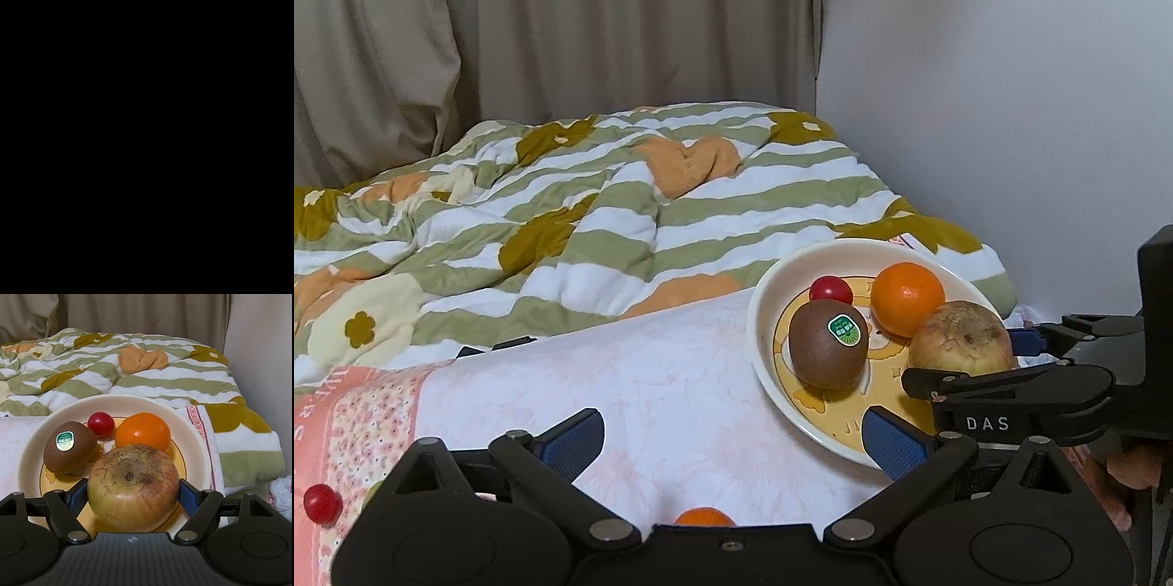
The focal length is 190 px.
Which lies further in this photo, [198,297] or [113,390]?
[198,297]

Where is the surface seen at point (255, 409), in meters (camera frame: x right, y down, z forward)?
(0.523, -0.140, 0.772)

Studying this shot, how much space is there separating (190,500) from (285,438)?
676 millimetres

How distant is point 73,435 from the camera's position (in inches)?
6.97

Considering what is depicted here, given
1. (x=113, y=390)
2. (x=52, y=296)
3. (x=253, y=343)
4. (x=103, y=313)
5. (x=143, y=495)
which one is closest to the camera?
(x=143, y=495)

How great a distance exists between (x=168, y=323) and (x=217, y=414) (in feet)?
3.34

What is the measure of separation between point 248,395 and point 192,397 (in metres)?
0.44

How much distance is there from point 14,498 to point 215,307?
134.9 cm

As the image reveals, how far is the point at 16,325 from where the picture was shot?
3.051ft

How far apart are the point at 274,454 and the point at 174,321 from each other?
3.726 feet

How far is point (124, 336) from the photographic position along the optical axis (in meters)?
0.97

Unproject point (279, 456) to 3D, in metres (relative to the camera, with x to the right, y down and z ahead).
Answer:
(0.308, 0.037, 0.351)

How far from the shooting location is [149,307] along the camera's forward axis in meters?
1.02

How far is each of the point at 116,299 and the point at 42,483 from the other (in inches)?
49.88

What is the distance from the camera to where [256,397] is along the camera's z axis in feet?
2.50

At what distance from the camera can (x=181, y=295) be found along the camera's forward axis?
0.95 metres

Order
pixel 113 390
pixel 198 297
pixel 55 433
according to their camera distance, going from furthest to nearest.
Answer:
pixel 198 297 > pixel 113 390 > pixel 55 433

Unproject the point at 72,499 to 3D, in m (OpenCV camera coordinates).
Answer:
(-0.043, 0.036, 0.102)

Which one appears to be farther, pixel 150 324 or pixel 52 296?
pixel 150 324

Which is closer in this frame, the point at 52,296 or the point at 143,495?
the point at 143,495

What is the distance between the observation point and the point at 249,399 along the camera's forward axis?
824 mm

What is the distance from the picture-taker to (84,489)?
0.12 metres

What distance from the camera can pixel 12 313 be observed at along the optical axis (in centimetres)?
85.0
